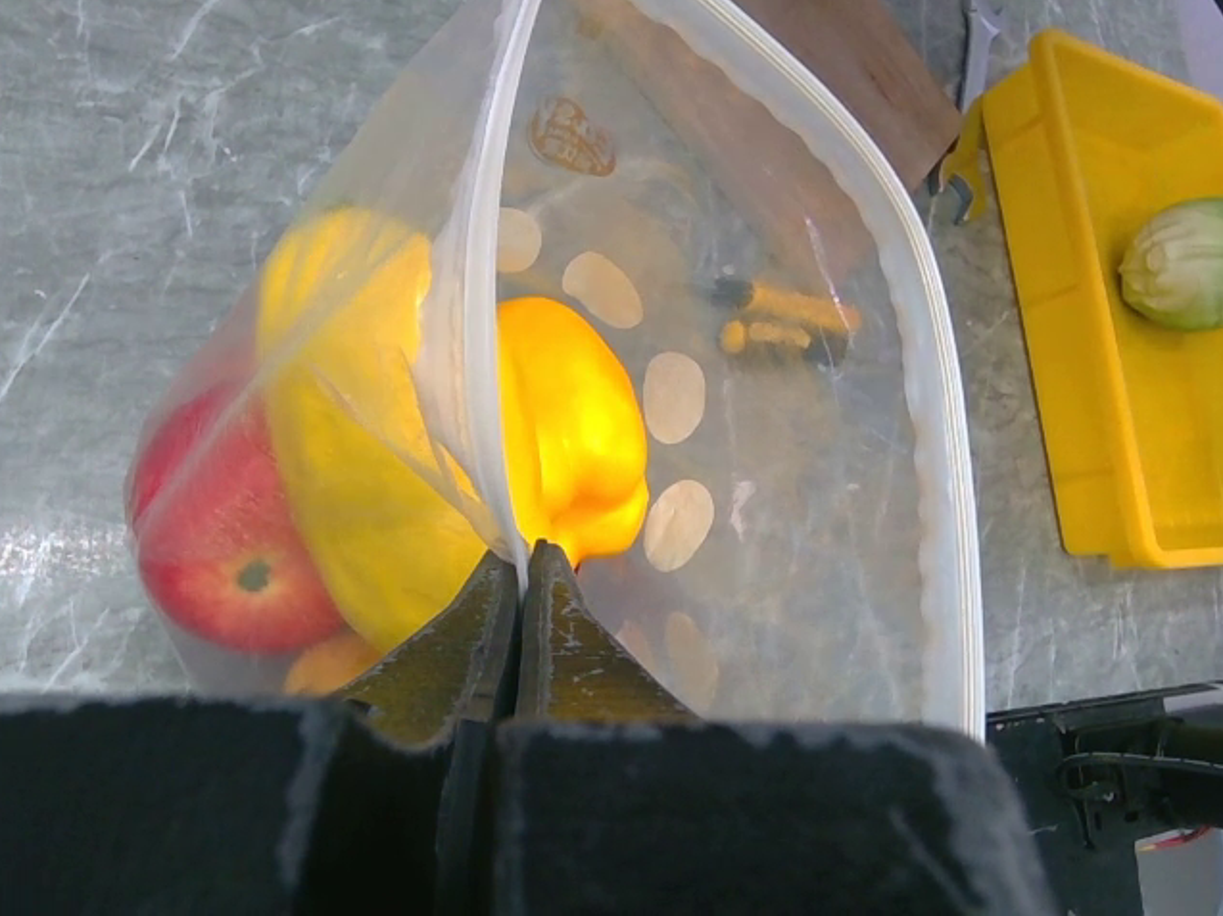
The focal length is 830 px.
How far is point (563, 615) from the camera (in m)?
0.105
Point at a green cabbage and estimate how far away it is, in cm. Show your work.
Location: (1195, 262)
Opposite edges: (1185, 202), (1203, 332)
Span in pixels = √((1203 - 1185)² + (332 - 202)²) = 131 px
Actual span ≈ 9.6 cm
Distance = focal length · actual span / span in pixels = 830 · 9.6 / 131 = 60.8 cm
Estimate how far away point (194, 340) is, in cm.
32.9
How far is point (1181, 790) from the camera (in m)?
0.511
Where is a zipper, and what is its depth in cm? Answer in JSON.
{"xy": [479, 283], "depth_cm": 12.5}
